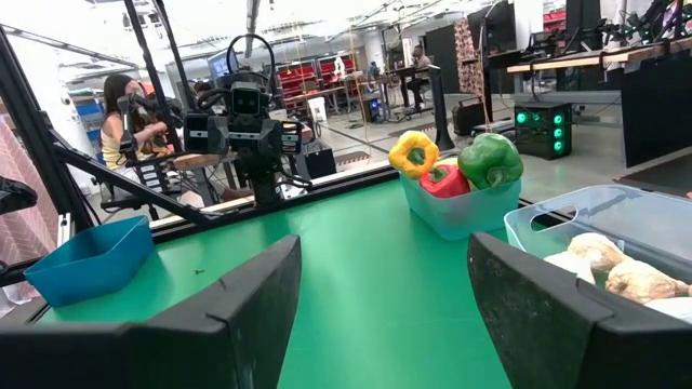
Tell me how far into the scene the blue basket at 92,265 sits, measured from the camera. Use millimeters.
526
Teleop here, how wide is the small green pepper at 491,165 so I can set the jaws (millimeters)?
71
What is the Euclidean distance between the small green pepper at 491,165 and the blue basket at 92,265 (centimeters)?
60.0
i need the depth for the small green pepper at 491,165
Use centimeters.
46.1
